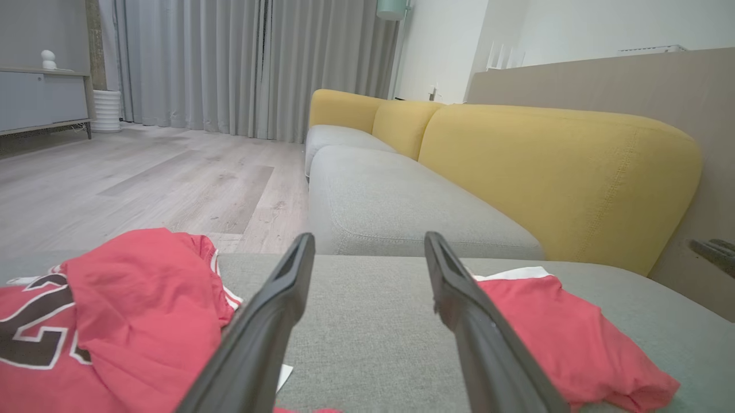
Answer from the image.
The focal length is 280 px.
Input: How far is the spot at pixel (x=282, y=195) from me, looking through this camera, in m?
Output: 1.65
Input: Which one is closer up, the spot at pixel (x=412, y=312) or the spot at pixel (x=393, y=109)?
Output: spot at pixel (x=412, y=312)
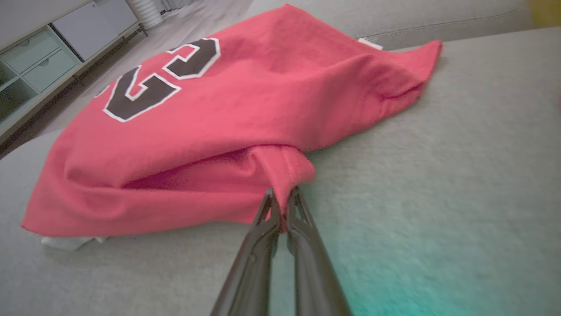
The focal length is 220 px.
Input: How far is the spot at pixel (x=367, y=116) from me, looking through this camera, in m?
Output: 0.14
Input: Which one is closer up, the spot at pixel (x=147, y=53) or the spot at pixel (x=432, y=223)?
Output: spot at pixel (x=432, y=223)
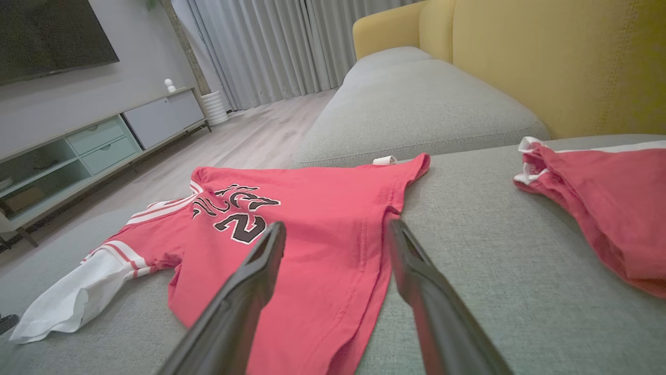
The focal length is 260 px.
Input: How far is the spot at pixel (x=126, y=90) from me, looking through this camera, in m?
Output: 2.31
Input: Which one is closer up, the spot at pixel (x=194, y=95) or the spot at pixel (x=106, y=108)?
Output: spot at pixel (x=106, y=108)
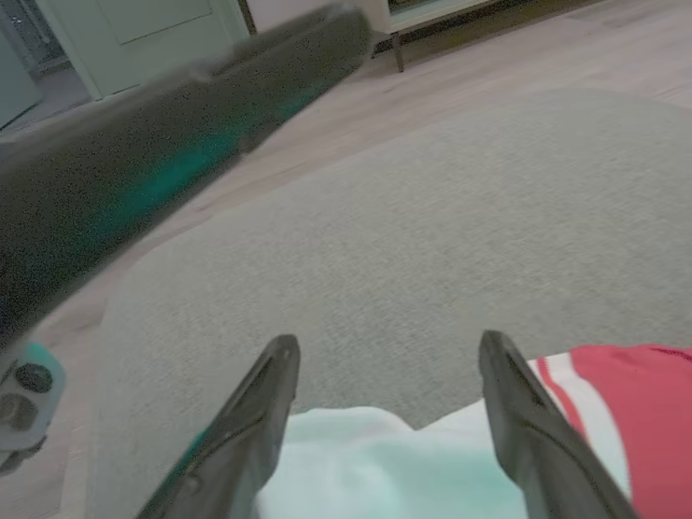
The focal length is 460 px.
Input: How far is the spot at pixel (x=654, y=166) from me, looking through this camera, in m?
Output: 0.28
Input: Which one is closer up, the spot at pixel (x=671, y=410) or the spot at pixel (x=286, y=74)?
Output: spot at pixel (x=286, y=74)
